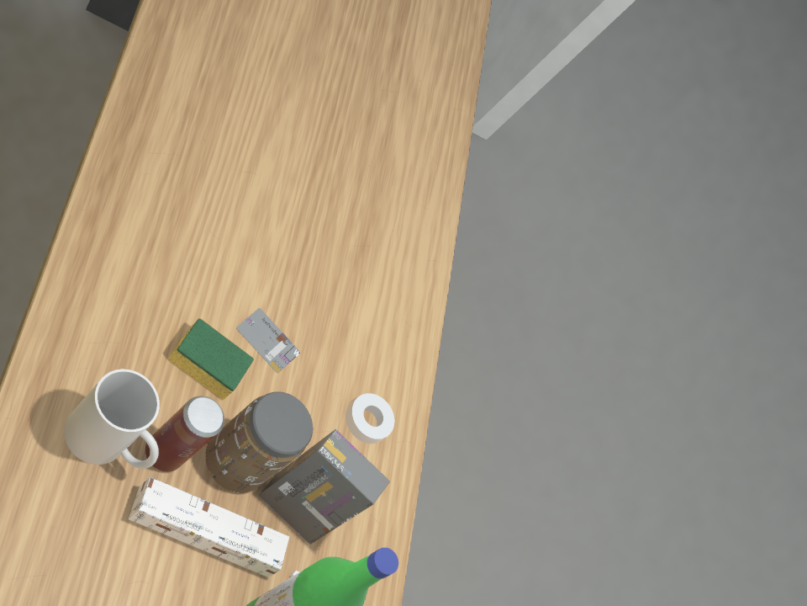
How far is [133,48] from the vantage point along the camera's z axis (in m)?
1.925

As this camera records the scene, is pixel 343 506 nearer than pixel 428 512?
Yes

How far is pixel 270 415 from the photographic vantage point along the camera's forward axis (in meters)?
1.599

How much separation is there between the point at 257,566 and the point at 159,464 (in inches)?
7.02

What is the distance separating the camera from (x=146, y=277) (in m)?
1.766

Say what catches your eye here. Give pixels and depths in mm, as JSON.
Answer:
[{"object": "sponge", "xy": [211, 358], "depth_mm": 1719}]

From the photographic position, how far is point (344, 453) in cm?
160.1

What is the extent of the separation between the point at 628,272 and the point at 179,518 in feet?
6.820

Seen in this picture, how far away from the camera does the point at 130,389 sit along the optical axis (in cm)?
159.4

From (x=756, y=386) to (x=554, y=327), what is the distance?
0.674 meters

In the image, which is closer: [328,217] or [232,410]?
[232,410]

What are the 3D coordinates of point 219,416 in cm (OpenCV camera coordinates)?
(-22.1, 13.6, 157.5)

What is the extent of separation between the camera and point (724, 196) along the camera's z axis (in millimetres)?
3818

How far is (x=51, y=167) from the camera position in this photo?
2672mm

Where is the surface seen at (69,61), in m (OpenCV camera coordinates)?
(-0.718, -0.519, 2.812)

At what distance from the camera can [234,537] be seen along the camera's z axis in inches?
63.90

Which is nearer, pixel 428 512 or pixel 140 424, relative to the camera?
pixel 140 424

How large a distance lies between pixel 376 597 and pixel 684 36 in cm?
278.8
